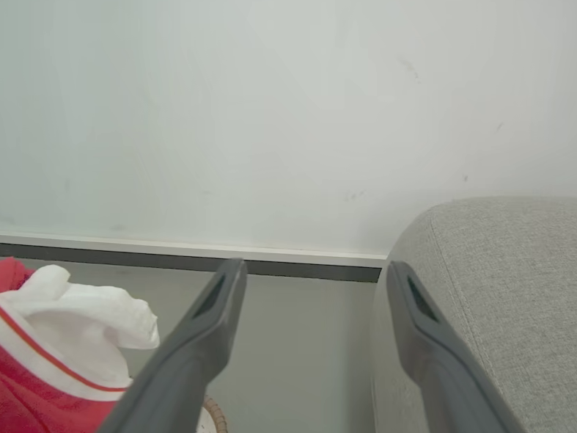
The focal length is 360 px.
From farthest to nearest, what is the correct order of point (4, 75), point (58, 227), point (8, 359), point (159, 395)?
1. point (58, 227)
2. point (4, 75)
3. point (8, 359)
4. point (159, 395)

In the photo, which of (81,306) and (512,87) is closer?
(81,306)

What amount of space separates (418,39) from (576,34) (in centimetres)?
23.0

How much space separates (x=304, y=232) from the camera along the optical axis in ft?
2.416

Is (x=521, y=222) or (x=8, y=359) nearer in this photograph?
(x=8, y=359)

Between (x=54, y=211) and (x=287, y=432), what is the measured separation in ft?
2.164

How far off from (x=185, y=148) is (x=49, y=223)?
38.4 cm

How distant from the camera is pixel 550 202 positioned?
35.9 centimetres

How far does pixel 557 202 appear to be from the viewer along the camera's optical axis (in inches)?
14.04

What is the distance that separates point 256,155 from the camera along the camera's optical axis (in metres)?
0.667

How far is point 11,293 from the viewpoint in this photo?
22.8 cm

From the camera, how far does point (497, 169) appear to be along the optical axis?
0.611m

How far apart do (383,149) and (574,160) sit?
1.095 feet

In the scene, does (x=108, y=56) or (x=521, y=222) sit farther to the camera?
(x=108, y=56)

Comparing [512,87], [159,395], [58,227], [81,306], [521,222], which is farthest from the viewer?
[58,227]

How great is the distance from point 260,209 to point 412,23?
408mm

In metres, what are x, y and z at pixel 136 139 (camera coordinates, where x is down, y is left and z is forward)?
(-0.139, 0.274, 0.683)

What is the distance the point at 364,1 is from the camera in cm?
52.2

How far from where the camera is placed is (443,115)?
580mm

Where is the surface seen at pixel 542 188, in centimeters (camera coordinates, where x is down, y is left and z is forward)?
(-5.3, -45.9, 61.2)

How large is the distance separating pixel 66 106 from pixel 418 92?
1.981ft

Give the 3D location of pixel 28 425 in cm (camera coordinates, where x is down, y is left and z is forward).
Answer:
(12.4, 15.6, 21.0)

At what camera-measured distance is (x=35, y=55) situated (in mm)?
632
